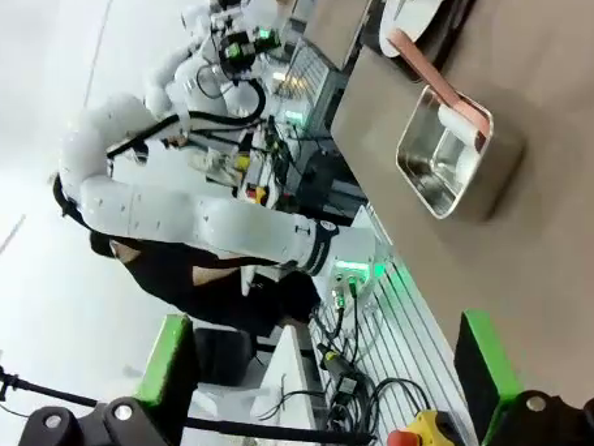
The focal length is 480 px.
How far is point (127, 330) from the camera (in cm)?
304.0
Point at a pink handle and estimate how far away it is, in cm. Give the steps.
Position in the image: (399, 37)
Edge pixels: (390, 33), (488, 133)
Size in pixels = √((488 - 390)² + (133 - 33)²) = 140 px
Real size ≈ 14.5 cm
Distance = focal length × real size / size in pixels = 480 × 14.5 / 140 = 49.7 cm
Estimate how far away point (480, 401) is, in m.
0.110
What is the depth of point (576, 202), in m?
0.393
